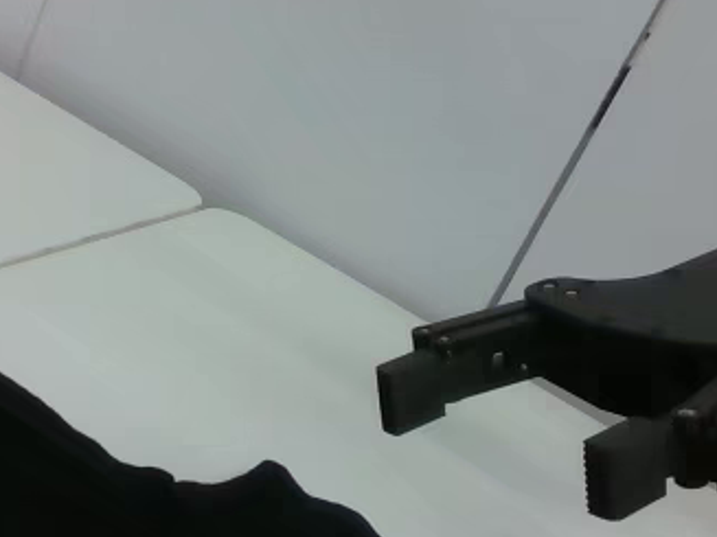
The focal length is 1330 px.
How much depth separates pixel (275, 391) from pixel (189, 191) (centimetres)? 20.7cm.
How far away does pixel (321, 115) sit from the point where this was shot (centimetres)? 85.7cm.
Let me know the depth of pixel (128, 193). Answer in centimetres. 80.9cm.
